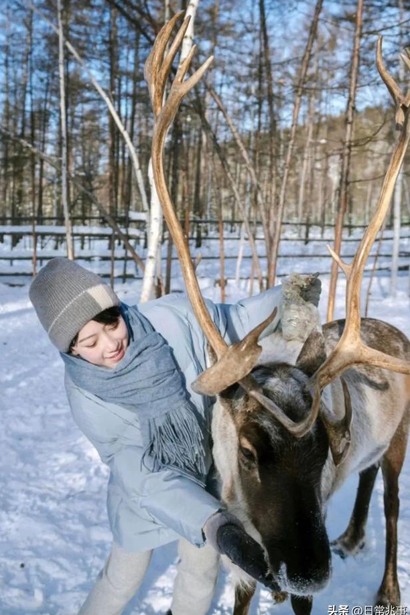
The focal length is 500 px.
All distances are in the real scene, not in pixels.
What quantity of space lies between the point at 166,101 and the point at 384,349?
5.91 feet

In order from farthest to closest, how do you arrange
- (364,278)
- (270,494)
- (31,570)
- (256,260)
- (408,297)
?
(364,278)
(408,297)
(256,260)
(31,570)
(270,494)

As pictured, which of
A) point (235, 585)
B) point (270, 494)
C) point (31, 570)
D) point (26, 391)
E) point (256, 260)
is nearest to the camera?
point (270, 494)

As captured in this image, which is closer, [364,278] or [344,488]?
[344,488]

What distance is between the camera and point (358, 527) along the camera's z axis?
309 cm

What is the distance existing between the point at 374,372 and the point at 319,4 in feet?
15.9

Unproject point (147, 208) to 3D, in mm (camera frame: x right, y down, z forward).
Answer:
(-645, -1108, 5510)

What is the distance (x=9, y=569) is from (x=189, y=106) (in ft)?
17.7

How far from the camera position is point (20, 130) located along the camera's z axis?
2152cm

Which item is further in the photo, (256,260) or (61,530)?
(256,260)

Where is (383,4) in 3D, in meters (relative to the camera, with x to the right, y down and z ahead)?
(2.94, -5.00, 8.16)

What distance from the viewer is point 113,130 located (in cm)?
1345

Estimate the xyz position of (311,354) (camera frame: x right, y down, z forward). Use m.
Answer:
(0.45, 0.20, 2.11)

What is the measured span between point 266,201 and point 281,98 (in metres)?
1.75

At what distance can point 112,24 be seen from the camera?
11539 mm

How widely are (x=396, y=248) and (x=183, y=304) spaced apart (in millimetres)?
9029

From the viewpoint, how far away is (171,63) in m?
2.15

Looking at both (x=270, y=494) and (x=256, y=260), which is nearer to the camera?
(x=270, y=494)

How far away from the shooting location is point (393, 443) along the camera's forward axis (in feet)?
9.62

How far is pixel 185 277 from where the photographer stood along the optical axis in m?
2.05

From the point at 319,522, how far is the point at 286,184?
4.94 metres

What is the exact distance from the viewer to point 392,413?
9.14 ft

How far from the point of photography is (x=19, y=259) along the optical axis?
1371 cm
